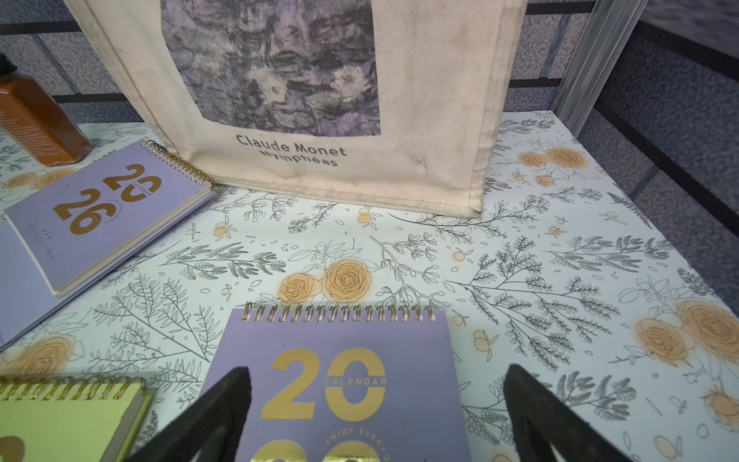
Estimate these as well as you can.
closer one (pixel (x=493, y=415), pixel (x=413, y=69)): pixel (x=493, y=415)
Euclidean distance pixel (x=413, y=69) to pixel (x=490, y=298): 17 cm
direct distance pixel (x=634, y=186)–pixel (x=467, y=176): 23 cm
measured distance pixel (x=493, y=415) to pixel (x=454, y=399): 3 cm
range to pixel (x=634, y=186): 31 cm
camera distance pixel (x=467, y=176) minus pixel (x=454, y=399): 10 cm
